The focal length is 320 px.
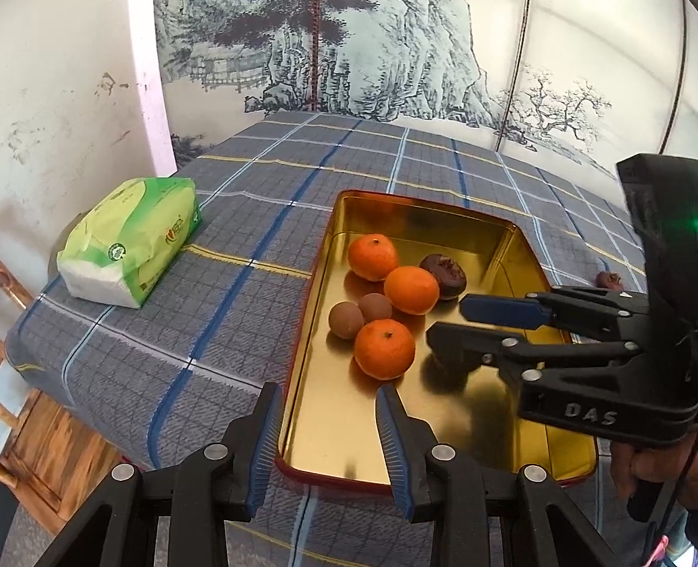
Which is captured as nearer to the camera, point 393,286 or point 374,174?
point 393,286

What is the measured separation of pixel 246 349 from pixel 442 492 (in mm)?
171

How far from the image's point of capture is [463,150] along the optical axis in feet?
1.921

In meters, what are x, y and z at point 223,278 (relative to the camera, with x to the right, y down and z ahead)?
(-0.106, -0.005, 0.254)

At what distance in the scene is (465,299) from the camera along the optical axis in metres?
0.192

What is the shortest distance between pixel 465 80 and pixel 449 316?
69.3cm

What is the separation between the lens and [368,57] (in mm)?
635

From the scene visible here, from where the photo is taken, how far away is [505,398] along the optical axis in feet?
0.643

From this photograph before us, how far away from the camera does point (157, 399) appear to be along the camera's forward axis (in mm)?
168

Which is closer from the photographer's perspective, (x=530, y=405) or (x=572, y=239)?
(x=530, y=405)

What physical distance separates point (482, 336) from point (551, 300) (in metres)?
0.062

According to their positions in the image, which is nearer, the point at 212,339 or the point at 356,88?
the point at 212,339

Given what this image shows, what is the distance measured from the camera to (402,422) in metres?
0.091

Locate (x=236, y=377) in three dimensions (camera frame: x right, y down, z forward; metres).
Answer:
(-0.073, 0.060, 0.190)

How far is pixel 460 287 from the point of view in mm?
246

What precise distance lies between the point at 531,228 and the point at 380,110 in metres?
0.540

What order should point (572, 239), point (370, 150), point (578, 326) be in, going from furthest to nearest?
point (370, 150), point (572, 239), point (578, 326)

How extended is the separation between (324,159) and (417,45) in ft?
1.514

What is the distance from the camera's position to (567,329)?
0.516 feet

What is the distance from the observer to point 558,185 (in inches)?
21.84

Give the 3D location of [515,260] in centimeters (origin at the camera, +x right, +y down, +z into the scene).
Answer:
(15.9, -2.4, 27.1)

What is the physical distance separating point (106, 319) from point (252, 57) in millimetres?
781

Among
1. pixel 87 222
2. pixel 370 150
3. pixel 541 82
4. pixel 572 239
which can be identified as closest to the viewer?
pixel 87 222
